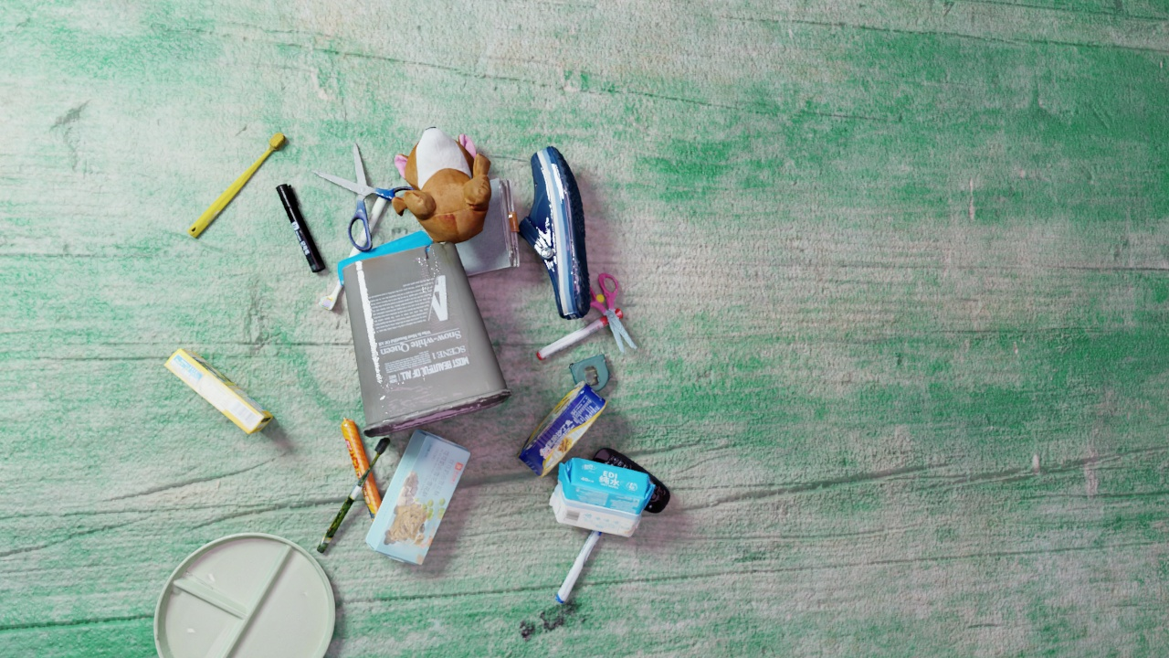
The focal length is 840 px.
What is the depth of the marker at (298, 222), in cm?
118.3
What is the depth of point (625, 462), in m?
1.246
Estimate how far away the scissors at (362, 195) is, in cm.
119.3
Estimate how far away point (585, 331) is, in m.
1.252
